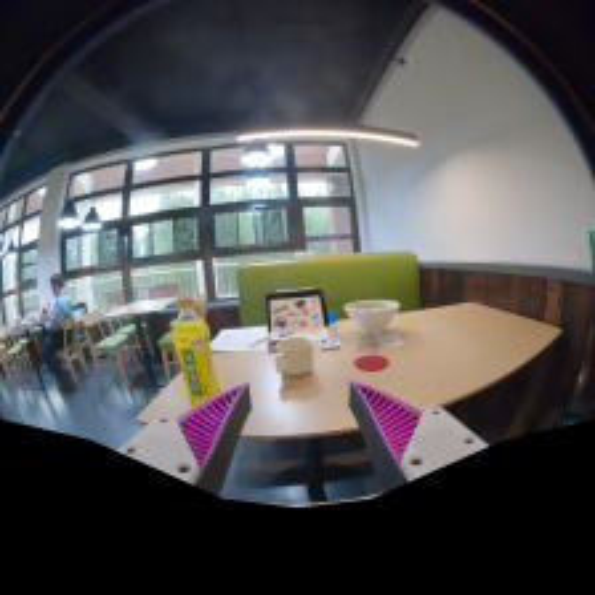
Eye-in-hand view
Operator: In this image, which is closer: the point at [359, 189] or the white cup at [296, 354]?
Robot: white cup at [296, 354]
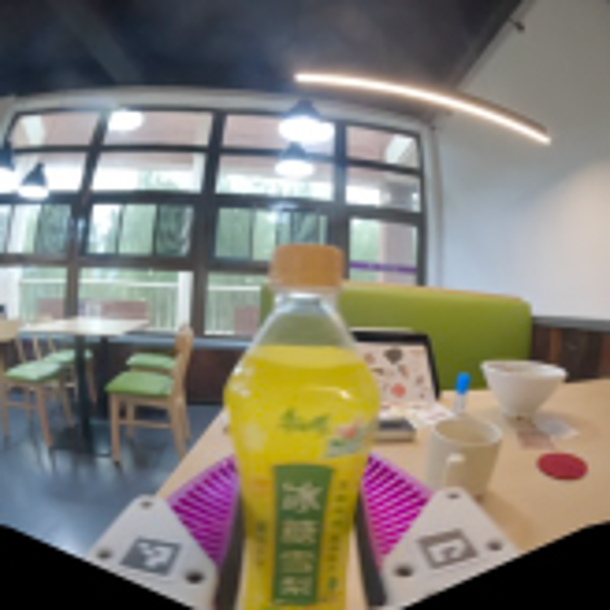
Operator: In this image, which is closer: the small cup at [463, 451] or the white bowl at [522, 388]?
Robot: small cup
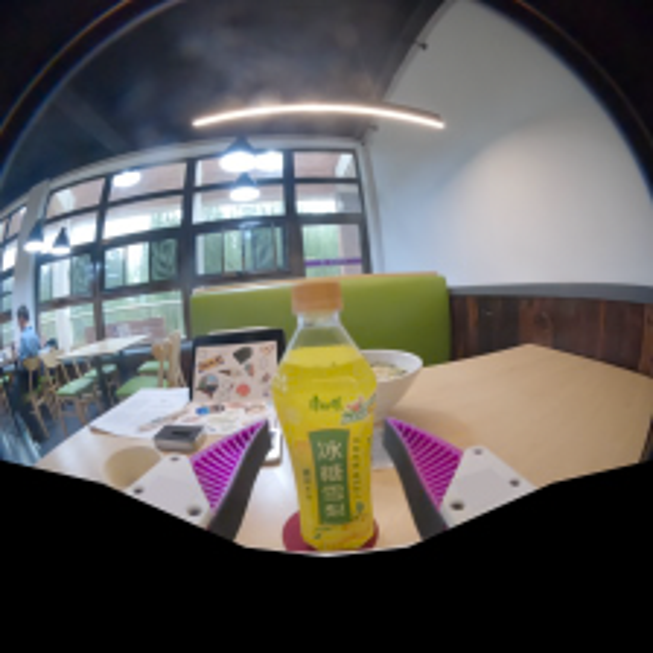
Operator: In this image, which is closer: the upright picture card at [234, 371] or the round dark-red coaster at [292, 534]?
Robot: round dark-red coaster
